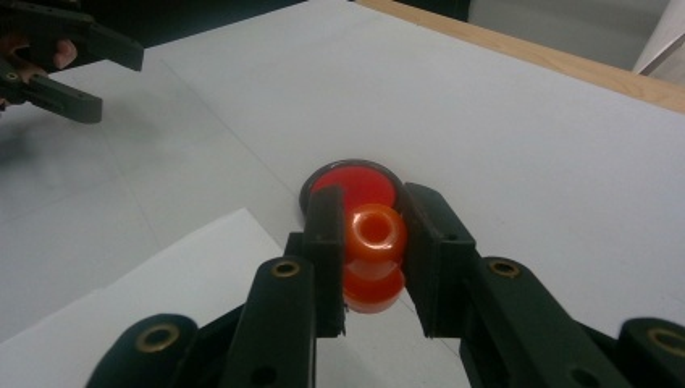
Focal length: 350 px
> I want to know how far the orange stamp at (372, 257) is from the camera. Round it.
Approximately 9 cm.
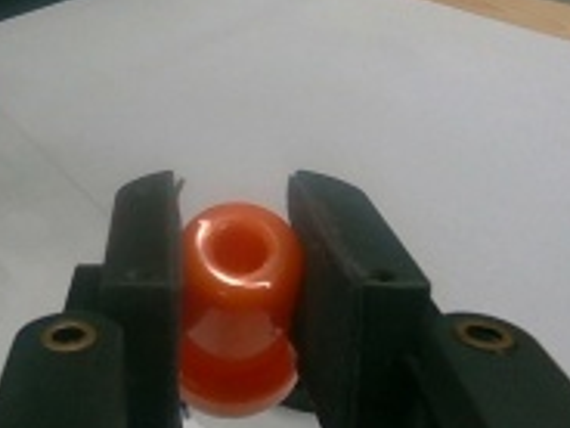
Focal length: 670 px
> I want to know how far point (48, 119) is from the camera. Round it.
Approximately 38 cm.
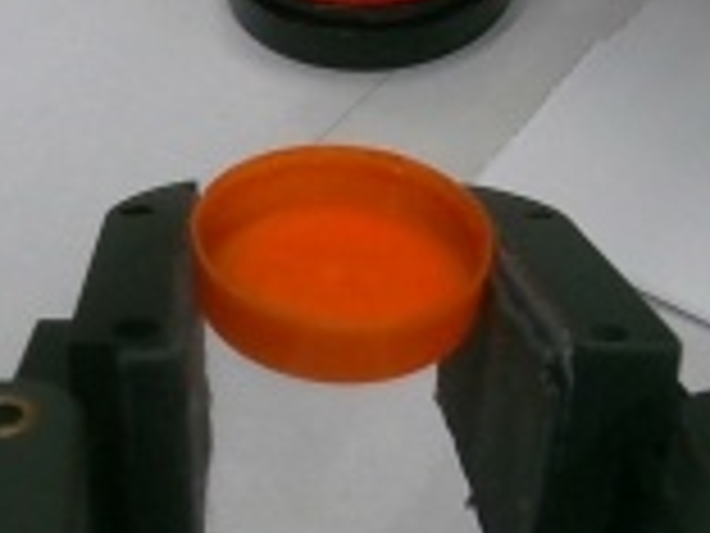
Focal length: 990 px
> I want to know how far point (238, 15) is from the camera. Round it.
Approximately 23 cm.
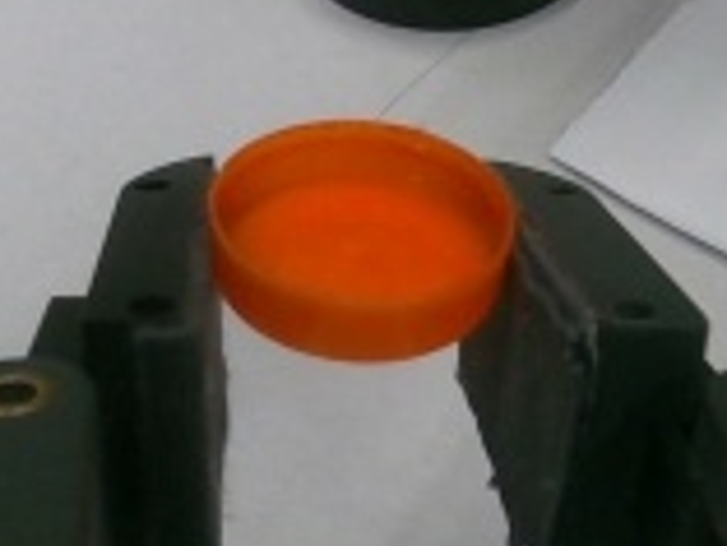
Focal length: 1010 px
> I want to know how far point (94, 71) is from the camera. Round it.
Approximately 22 cm.
